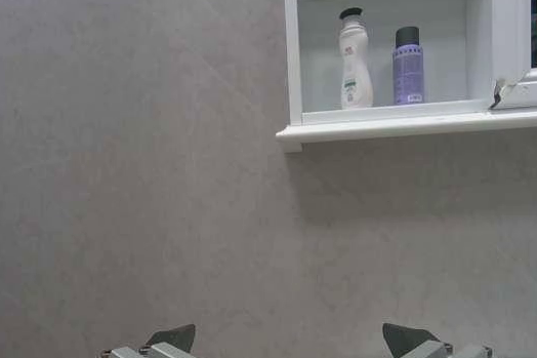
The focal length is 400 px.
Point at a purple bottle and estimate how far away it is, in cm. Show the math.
Pixel: (407, 54)
Endpoints: (394, 66), (422, 65)
Span in pixels = sqrt((422 - 394)^2 + (66 - 65)^2) = 28 px
True span: about 4.1 cm
Depth = focal length * true span / span in pixels = 400 * 4.1 / 28 = 58.6 cm
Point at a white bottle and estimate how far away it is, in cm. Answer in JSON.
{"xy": [357, 85], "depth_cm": 57.8}
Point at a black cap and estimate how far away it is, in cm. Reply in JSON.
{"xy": [407, 34], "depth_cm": 58.9}
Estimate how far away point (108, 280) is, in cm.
74.6
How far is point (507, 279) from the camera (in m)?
0.656
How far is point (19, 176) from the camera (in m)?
0.752
